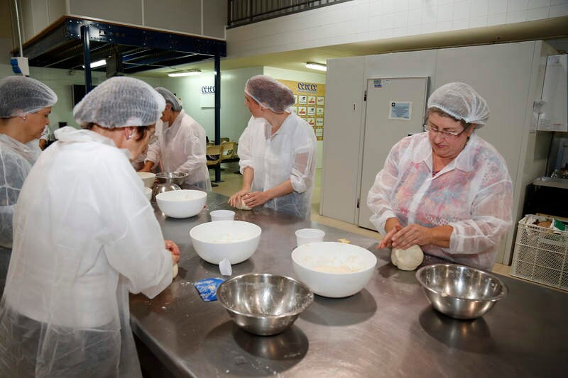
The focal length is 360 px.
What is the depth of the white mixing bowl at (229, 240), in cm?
144.7
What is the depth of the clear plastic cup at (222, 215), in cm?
186.7
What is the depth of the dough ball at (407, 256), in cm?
143.6
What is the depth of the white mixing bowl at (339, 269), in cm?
130.0
